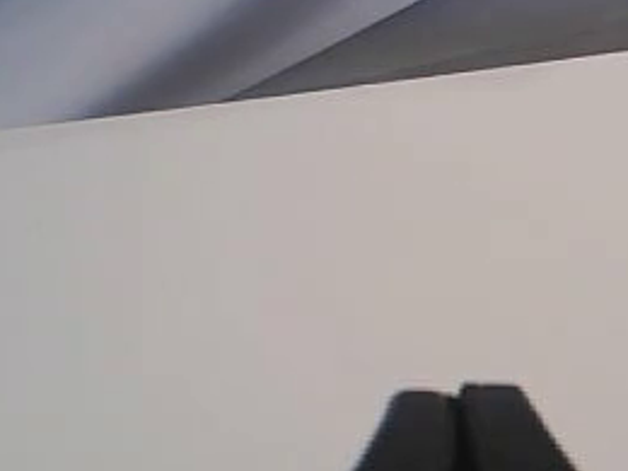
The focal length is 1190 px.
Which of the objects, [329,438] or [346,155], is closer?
[329,438]

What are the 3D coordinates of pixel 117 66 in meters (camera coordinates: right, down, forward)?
(-0.192, -0.167, 1.199)

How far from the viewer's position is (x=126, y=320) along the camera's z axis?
0.53m

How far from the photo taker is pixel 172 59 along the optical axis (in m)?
1.19

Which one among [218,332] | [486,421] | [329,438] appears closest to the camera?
[486,421]

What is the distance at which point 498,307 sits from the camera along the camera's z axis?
1.558 ft

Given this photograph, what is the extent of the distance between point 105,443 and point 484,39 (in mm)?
745

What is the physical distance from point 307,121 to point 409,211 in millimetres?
135

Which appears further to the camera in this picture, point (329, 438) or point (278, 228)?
point (278, 228)

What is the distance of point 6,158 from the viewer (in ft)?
2.36

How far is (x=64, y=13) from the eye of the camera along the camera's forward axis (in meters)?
1.18

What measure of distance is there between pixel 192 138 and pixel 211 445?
27.5 cm

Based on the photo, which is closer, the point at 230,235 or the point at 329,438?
the point at 329,438

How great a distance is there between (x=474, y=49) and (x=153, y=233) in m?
0.60

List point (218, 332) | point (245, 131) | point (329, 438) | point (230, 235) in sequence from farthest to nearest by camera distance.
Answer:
point (245, 131) → point (230, 235) → point (218, 332) → point (329, 438)

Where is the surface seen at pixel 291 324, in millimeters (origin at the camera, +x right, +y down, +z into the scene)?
(-9, 37, 499)

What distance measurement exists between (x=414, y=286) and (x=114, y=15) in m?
0.74

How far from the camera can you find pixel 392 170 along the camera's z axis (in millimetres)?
598

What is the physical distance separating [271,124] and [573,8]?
500mm

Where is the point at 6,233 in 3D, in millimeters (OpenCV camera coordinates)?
(-157, -2, 635)

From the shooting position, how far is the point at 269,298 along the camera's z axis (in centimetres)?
52.1

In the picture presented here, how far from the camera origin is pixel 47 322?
549mm

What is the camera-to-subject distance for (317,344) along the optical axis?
483 mm
